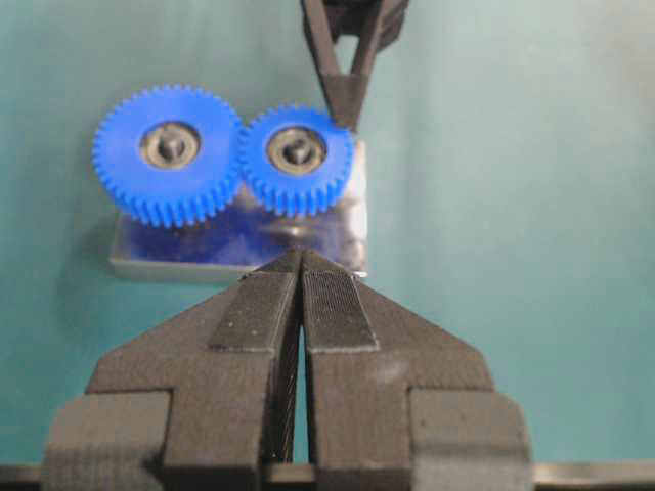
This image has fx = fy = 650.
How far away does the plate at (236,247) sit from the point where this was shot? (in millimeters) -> I'd say 372 mm.
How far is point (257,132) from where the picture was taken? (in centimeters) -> About 34.6 cm from the camera.
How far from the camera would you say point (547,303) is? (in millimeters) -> About 390 mm.
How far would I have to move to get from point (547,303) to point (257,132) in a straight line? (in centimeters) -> About 19.9 cm.
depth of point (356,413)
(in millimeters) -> Close to 78 mm.
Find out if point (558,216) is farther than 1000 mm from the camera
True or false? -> false
